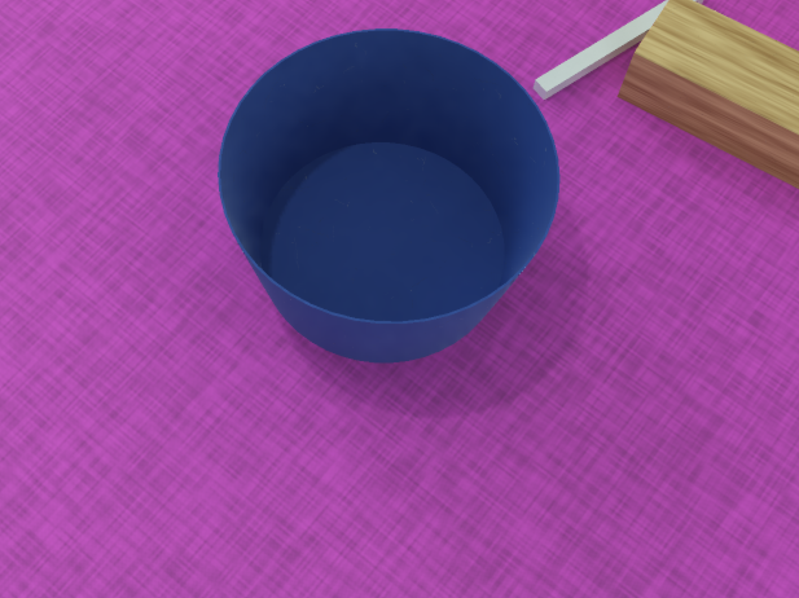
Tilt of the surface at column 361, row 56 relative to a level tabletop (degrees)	81
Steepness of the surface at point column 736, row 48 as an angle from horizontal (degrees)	0
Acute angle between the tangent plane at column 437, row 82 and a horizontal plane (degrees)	81
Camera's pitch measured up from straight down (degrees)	25
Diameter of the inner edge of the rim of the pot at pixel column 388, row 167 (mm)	185
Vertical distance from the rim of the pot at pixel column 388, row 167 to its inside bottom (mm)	95
